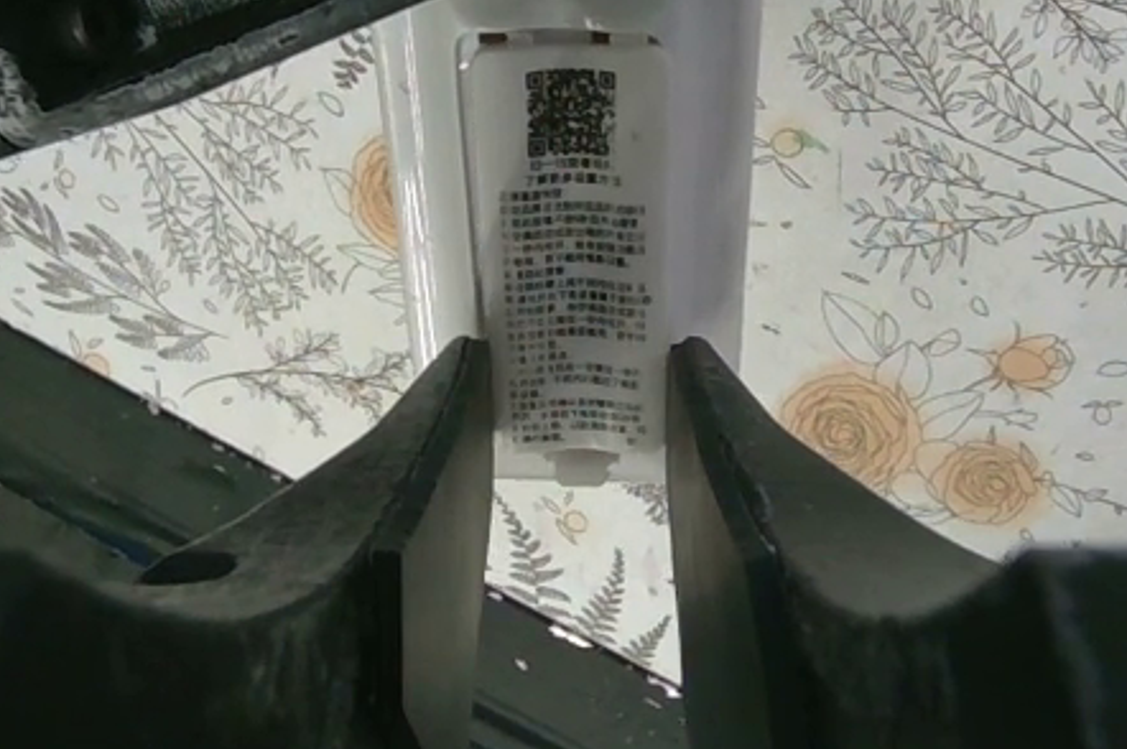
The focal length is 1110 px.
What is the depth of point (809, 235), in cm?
30.8
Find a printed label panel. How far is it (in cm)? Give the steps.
Pixel: (577, 240)
Edge pixels: (472, 258), (661, 258)
Span in the image = 661 - 472 = 189 px
Real span ≈ 2.3 cm
Distance from the camera = focal length · real span / span in the image = 1110 · 2.3 / 189 = 13.5 cm
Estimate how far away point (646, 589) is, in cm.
35.2
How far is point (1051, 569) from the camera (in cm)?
3.4
